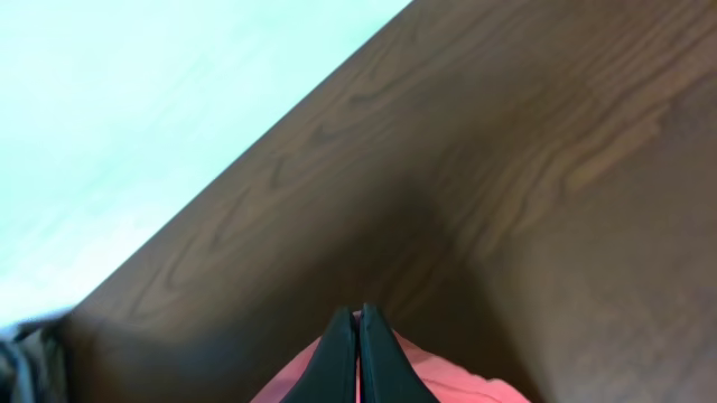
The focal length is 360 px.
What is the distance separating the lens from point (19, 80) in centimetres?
37.3

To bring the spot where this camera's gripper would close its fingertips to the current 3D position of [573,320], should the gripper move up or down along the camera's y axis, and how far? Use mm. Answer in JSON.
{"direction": "down", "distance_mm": 74}

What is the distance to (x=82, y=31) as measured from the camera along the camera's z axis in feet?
1.207

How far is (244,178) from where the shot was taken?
1.877 ft

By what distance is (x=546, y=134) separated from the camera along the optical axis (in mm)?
384

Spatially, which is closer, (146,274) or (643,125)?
(643,125)

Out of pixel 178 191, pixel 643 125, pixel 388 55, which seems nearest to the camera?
pixel 643 125

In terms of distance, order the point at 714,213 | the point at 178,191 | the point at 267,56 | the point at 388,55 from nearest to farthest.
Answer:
the point at 714,213
the point at 267,56
the point at 388,55
the point at 178,191

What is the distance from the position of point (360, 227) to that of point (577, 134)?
257 mm

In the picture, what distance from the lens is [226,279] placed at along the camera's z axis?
526 millimetres

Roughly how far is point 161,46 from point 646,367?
1.861ft

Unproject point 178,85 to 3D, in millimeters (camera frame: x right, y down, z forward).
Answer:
(-223, -144, 456)

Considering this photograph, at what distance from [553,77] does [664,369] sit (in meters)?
0.293

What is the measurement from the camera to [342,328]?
3.05 inches

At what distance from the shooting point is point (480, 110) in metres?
0.426

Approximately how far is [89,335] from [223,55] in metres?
0.549

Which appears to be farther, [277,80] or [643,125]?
[277,80]

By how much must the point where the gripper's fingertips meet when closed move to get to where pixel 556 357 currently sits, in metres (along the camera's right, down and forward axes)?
(0.179, 0.106, 0.226)

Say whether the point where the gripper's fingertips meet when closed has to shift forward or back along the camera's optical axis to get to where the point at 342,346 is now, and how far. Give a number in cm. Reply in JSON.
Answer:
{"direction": "back", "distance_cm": 2.5}

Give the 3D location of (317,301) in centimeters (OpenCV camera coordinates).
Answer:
(-4.6, 12.5, 44.8)

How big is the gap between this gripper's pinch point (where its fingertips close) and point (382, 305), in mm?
327

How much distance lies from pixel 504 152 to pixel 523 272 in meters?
0.131

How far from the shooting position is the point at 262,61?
1.591 feet

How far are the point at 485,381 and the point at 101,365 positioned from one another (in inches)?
24.04

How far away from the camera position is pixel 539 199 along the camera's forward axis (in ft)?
1.205

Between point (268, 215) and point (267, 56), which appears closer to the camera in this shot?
point (267, 56)

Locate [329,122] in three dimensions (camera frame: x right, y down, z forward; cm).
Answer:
(-3.7, -11.2, 52.7)
